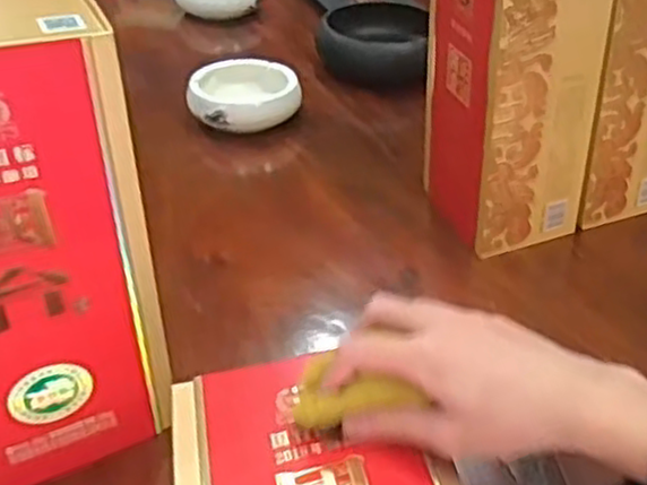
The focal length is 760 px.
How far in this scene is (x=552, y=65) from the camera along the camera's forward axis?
2.119 feet

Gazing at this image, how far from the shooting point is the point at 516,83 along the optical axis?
25.49 inches

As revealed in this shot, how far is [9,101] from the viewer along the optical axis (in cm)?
44.6

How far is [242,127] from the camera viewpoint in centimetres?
95.9

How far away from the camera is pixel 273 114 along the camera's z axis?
972 mm

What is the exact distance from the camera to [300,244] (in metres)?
0.794

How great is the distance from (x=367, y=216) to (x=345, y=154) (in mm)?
149

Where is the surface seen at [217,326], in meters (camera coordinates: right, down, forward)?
(-0.082, 0.069, 0.706)

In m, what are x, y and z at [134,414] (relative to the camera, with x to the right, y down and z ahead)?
(-0.121, 0.115, 0.592)

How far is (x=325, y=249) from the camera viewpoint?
2.581ft

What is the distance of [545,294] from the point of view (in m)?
0.728

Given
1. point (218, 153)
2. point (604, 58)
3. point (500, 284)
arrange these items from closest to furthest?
point (604, 58) → point (500, 284) → point (218, 153)

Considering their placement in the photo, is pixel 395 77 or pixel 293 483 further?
pixel 395 77

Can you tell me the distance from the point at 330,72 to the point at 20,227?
0.666 metres

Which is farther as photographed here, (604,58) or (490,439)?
(604,58)

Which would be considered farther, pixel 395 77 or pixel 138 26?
pixel 138 26

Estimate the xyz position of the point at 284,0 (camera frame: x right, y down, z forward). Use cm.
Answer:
(-6.0, -40.3, 130.2)

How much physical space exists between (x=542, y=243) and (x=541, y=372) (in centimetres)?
40.6

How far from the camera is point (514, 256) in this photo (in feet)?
2.527

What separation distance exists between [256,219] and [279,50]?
468 mm

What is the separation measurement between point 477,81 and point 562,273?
222 millimetres

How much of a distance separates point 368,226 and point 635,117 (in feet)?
0.980

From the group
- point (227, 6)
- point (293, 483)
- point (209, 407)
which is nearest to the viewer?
point (293, 483)
